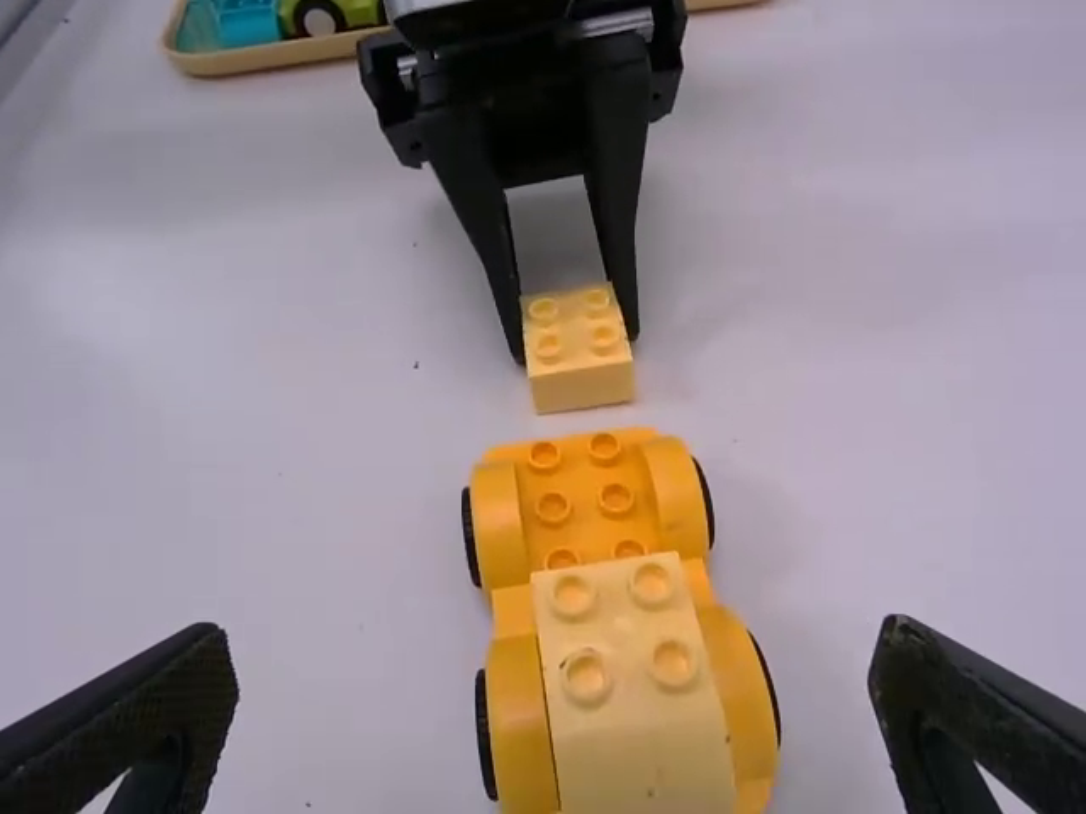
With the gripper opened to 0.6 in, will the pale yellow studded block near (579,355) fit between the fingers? no
